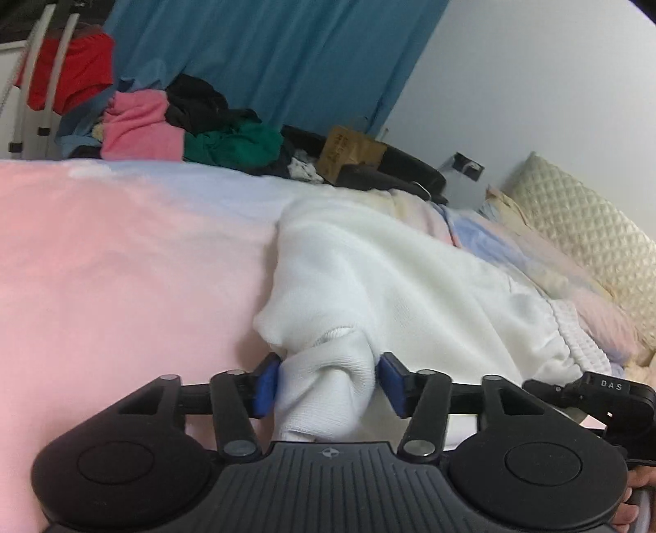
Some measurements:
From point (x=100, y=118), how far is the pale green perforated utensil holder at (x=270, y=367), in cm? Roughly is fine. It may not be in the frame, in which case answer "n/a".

n/a

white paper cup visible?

No.

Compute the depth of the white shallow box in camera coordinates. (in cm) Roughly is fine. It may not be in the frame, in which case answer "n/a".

n/a

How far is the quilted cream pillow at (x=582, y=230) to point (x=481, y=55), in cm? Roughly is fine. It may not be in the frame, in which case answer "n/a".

107 cm.

